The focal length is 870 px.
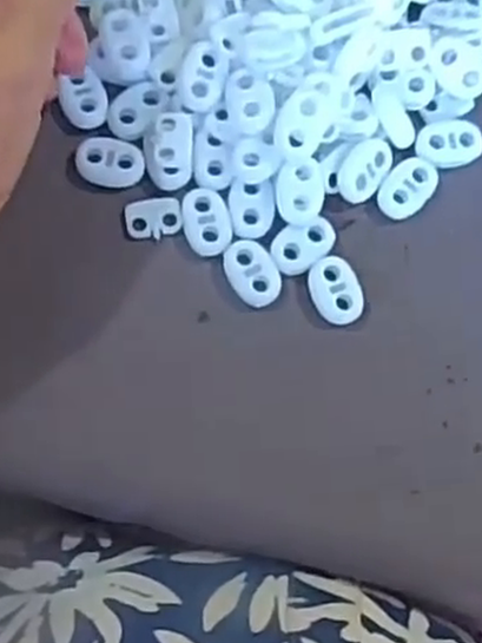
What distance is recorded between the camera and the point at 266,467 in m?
0.278

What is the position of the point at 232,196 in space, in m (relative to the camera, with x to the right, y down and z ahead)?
(-0.003, -0.040, 0.293)

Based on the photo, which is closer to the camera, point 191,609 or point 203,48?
point 191,609

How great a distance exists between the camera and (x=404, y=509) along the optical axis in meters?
0.279

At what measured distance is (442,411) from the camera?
0.289 metres

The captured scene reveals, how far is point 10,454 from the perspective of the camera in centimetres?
26.8

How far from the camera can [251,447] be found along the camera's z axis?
0.279 m

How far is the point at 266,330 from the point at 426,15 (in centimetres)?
12.2

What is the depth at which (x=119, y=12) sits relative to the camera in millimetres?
295

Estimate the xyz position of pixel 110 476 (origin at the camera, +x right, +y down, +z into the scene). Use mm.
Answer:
(-42, 49, 273)

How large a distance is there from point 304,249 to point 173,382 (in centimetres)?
6.1

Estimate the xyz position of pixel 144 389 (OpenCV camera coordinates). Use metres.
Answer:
(-0.031, 0.022, 0.279)

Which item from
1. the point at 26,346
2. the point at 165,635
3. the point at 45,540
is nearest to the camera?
the point at 165,635

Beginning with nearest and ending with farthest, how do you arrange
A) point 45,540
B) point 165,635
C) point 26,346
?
point 165,635
point 26,346
point 45,540

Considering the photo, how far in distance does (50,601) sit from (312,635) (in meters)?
0.085

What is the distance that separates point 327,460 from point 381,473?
1.8 cm

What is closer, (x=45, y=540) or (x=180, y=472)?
(x=180, y=472)

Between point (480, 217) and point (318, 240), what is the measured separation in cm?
5.7

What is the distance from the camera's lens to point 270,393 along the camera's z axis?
283 millimetres

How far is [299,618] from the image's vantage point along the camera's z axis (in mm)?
260

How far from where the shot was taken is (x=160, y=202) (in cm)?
29.2

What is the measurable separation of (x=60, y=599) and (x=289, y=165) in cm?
15.8

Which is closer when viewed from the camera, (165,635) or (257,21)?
(165,635)
